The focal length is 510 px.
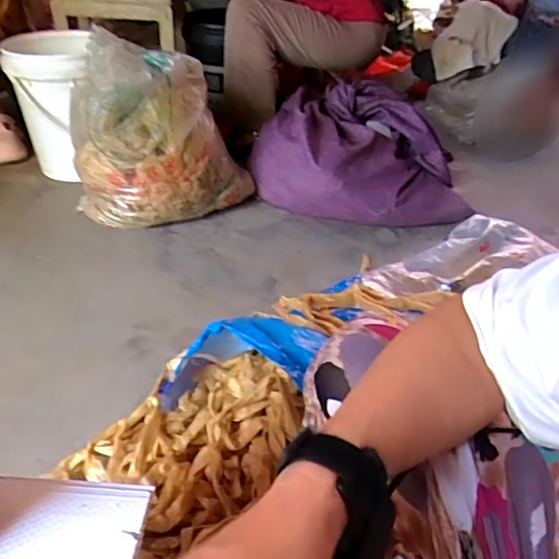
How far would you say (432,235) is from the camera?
132.0cm

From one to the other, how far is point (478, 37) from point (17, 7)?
64.29 inches

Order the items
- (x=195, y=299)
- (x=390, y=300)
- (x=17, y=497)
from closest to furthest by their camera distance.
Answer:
(x=17, y=497) < (x=390, y=300) < (x=195, y=299)

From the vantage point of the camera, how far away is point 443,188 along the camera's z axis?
143.4cm

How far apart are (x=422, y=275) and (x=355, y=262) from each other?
0.226m

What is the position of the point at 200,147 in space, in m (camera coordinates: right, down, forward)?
(-0.193, -0.321, 1.229)

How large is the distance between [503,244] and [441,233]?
0.253 m

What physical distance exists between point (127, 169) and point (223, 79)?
59.0 centimetres

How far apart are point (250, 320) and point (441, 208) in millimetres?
845

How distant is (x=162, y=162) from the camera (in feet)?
3.815

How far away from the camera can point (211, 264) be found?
47.58 inches

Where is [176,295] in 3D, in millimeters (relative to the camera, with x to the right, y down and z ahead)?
(-224, 35, 1094)

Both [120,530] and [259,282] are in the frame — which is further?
[259,282]

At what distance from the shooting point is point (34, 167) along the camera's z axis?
1.536 metres

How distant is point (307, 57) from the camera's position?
1.579 meters

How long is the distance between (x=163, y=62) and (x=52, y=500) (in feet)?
3.707

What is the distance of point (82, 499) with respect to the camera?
0.350 meters

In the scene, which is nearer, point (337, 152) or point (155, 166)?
point (155, 166)

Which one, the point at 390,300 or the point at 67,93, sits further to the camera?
the point at 67,93

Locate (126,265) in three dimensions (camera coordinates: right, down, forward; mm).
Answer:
(-348, -33, 1152)

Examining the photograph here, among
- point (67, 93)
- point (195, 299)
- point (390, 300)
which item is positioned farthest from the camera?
point (67, 93)

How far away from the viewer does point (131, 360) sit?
3.127 feet

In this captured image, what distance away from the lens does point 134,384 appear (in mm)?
912
